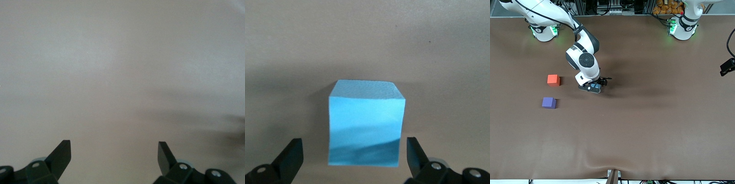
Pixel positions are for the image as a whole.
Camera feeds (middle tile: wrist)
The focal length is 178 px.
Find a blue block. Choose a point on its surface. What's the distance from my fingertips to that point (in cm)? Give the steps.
Where the fingertips would meet: pixel (354, 141), depth ≈ 16.4 cm
Blue block: pixel (365, 124), depth ≈ 13.8 cm
Ahead = object depth − fingertip depth = 13.8 − 16.4 = -2.6 cm
Right of the fingertips ≈ 1.0 cm
Down from the fingertips ≈ -2.3 cm
Total distance = √(ahead² + right² + down²) = √((-2.6)² + 1.0² + (-2.3)²) = 3.6 cm
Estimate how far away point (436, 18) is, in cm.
18.3
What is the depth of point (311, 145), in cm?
20.7
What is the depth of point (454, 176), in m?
0.101
